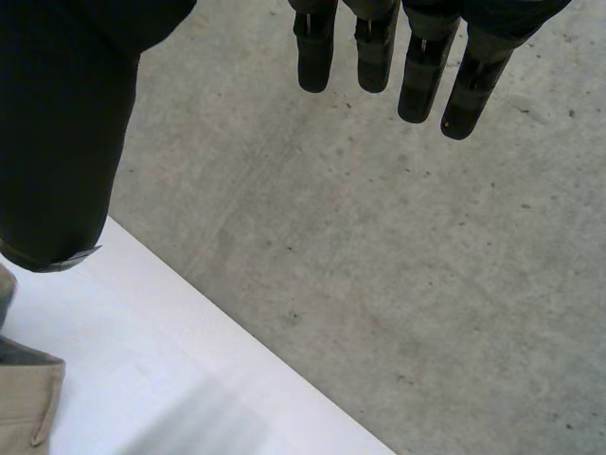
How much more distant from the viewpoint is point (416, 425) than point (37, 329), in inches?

9.0

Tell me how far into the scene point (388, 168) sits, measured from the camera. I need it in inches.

24.3

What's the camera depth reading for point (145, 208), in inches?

28.4

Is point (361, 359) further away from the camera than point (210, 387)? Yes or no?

Yes

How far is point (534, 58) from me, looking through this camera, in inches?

22.4

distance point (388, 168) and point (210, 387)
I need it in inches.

16.6

